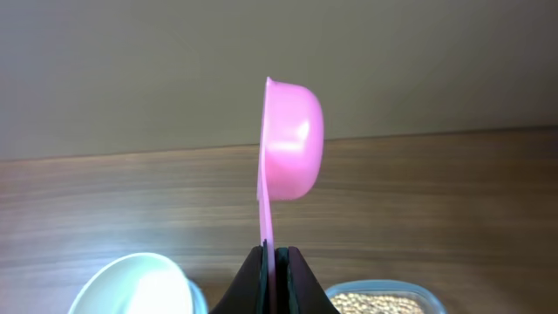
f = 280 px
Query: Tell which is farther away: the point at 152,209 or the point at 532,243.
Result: the point at 152,209
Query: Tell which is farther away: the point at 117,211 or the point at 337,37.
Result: the point at 117,211
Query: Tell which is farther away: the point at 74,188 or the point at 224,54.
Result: the point at 74,188
